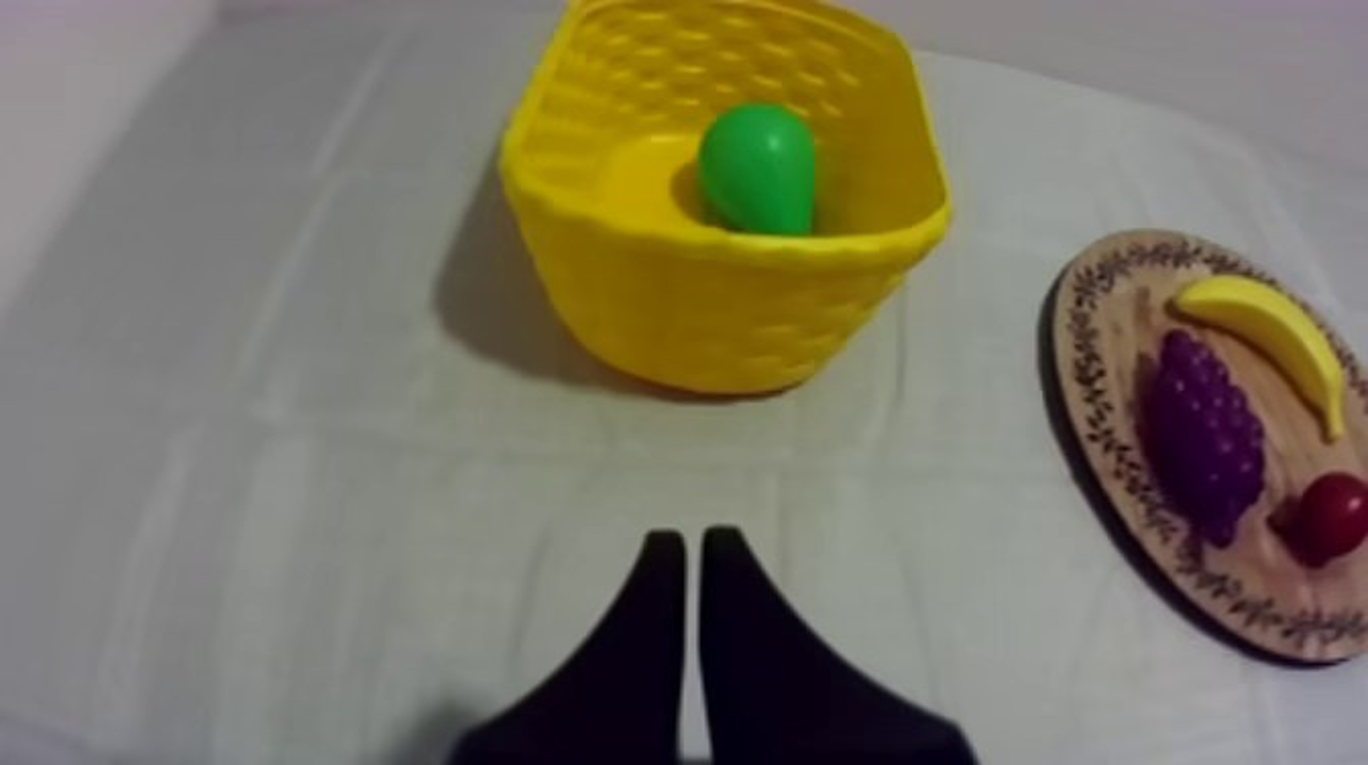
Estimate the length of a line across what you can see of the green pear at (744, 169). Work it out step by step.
True size ≈ 6.3 cm
Opposite edges: (697, 169), (813, 169)
Apparent size = 813 − 697 = 116 px
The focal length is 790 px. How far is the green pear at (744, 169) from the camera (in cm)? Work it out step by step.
Depth = focal length × true size / apparent size = 790 × 6.3 / 116 = 42.9 cm
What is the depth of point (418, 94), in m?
0.53
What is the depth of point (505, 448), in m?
0.35
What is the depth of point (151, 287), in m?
0.39
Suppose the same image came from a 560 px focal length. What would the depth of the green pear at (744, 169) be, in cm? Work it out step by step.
Depth = focal length × true size / apparent size = 560 × 6.3 / 116 = 30.4 cm
